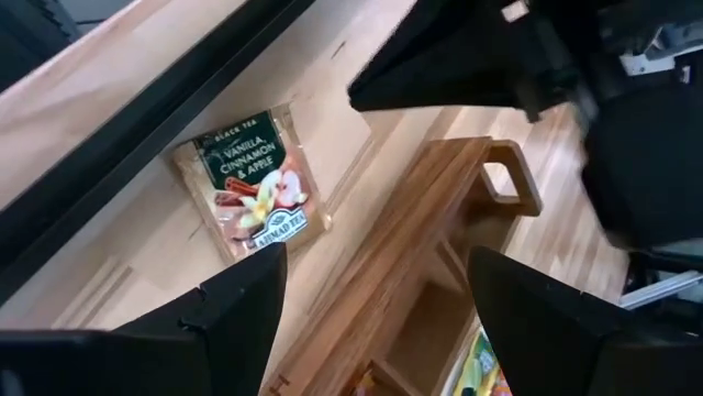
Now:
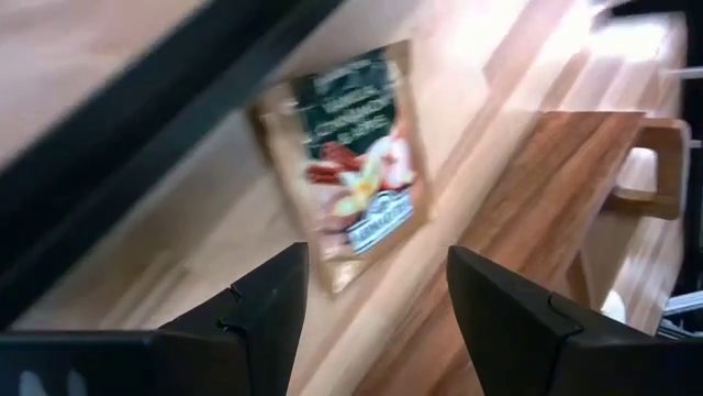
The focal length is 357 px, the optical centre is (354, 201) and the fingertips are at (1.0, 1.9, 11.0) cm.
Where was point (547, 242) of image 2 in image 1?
[415, 239]
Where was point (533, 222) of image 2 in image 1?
[410, 226]
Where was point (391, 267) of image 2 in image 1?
[297, 267]
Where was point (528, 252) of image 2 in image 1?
[401, 249]
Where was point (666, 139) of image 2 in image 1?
[508, 154]
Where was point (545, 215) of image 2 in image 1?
[418, 219]
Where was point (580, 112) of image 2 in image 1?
[452, 139]
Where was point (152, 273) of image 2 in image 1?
[105, 270]
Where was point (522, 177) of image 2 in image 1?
[407, 192]
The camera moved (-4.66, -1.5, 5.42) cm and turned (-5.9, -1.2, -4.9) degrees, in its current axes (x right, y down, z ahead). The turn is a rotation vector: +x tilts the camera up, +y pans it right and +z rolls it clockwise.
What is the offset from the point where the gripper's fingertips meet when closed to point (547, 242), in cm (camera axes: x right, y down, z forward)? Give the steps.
Same point in image 1: (415, 239)
Lens distortion: small
With the camera's turn undone = (415, 239) rotated by (5.9, 1.2, 4.9) degrees = (420, 208)
Parallax in x = 420 - 547 = -127 px
Pixels from centre = 420 - 354 = 66 px
Depth = (focal length * move right - pixels from centre * move ahead) / parallax = (357 * (-4.66) - 66 * 5.42) / (-127) = (-1663.62 - 357.72) / (-127) = -2021.34 / (-127) = 15.9 cm
Right of the camera = (x - centre x) * depth / focal length = (547 - 354) * 15.9 / 357 = 8.6 cm
Down from the camera = (y - centre y) * depth / focal length = (242 - 201) * 15.9 / 357 = 1.8 cm
Offset = (right, down, depth) - fingertips = (8.6, 1.8, 15.9) - (1.0, 1.9, 11.0) = (7.6, -0.1, 4.9) cm
Would closing now pinch that exact spot? no
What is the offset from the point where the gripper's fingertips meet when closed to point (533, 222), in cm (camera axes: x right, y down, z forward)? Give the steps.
Same point in image 1: (410, 226)
Lens distortion: small
With the camera's turn undone = (410, 226) rotated by (5.9, 1.2, 4.9) degrees = (417, 194)
Parallax in x = 417 - 533 = -116 px
Pixels from centre = 417 - 354 = 63 px
Depth = (focal length * move right - pixels from centre * move ahead) / parallax = (357 * (-4.66) - 63 * 5.42) / (-116) = (-1663.62 - 341.46) / (-116) = -2005.08 / (-116) = 17.3 cm
Right of the camera = (x - centre x) * depth / focal length = (533 - 354) * 17.3 / 357 = 8.7 cm
Down from the camera = (y - centre y) * depth / focal length = (222 - 201) * 17.3 / 357 = 1.0 cm
Offset = (right, down, depth) - fingertips = (8.7, 1.0, 17.3) - (1.0, 1.9, 11.0) = (7.7, -0.9, 6.3) cm
Would closing now pinch that exact spot? no
